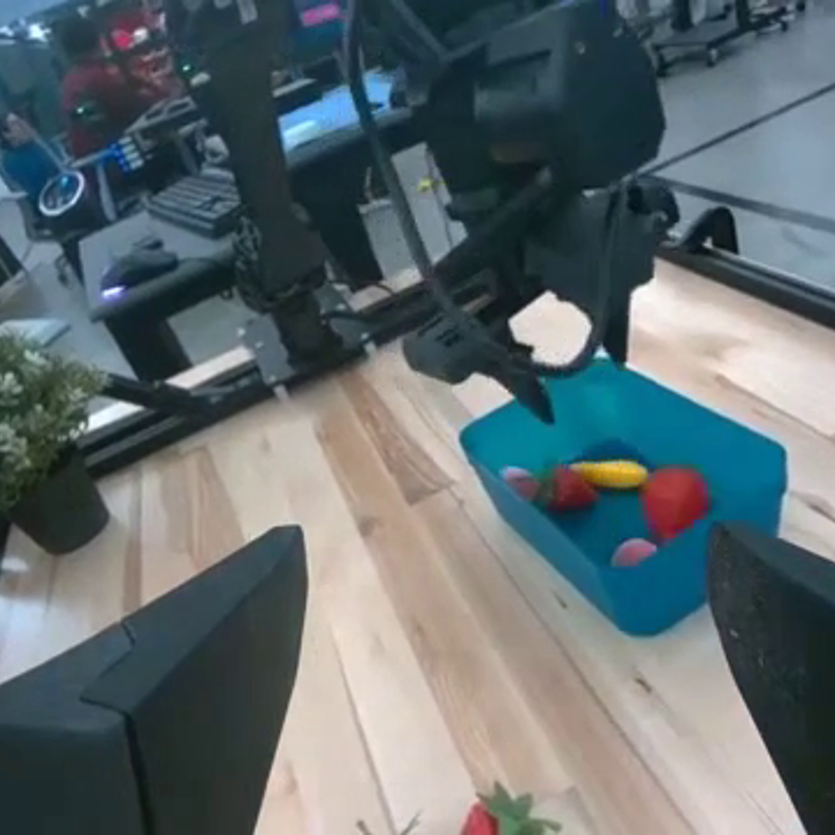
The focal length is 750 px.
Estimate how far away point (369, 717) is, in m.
0.43
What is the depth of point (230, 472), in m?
0.72
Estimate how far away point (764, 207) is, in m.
2.90
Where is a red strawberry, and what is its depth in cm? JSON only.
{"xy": [673, 495], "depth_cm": 45.6}
